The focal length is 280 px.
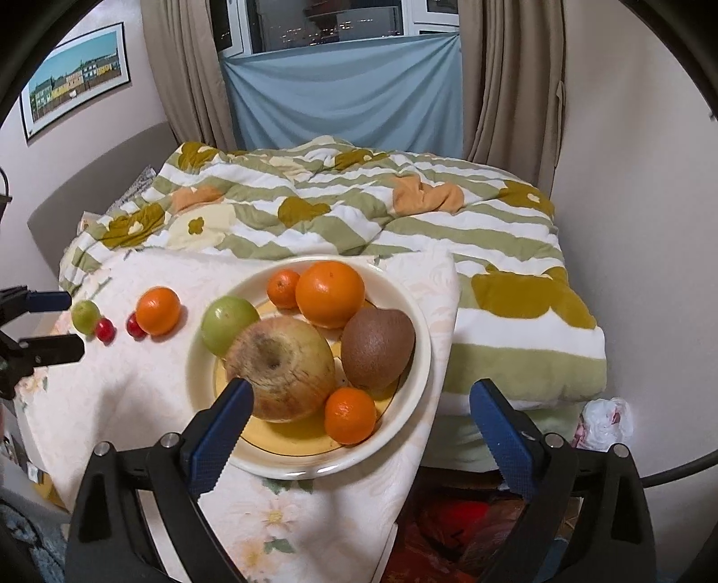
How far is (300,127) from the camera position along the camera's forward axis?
1.295 m

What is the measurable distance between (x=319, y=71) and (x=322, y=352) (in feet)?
4.996

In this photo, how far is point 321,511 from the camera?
0.145 m

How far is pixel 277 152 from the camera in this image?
1.167m

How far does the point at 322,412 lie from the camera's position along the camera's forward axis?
18.9 cm

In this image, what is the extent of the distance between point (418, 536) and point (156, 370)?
26.19 inches

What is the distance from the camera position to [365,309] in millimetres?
207

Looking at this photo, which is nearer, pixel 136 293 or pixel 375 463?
pixel 375 463

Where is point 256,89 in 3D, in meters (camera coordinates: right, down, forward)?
(-0.593, -1.251, 1.135)

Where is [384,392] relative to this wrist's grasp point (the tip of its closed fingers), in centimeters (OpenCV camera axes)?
(1.8, 2.6, 6.6)

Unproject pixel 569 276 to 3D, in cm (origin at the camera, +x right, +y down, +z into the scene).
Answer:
(72.7, -10.3, 74.7)

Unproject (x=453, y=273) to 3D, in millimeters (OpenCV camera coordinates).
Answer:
(96, -34, 269)

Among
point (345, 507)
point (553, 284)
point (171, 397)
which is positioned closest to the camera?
point (345, 507)

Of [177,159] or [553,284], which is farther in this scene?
[177,159]

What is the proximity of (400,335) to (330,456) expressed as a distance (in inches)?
3.72

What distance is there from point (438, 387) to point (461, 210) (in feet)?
2.173

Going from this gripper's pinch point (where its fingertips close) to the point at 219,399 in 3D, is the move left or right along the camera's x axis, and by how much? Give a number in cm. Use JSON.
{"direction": "left", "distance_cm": 5.3}

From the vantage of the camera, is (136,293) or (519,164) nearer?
(136,293)

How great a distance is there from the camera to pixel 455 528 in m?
0.446

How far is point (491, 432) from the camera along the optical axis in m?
0.086

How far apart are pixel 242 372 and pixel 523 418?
14.7 cm

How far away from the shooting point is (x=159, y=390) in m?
0.212

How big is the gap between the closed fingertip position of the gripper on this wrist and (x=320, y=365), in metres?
0.040

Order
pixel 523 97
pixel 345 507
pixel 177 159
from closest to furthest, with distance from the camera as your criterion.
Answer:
pixel 345 507, pixel 523 97, pixel 177 159

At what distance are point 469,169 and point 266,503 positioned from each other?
44.96 inches

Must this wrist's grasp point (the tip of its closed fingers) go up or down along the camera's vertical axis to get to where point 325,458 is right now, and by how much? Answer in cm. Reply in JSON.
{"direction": "down", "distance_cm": 6.2}

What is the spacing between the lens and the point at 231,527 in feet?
0.443
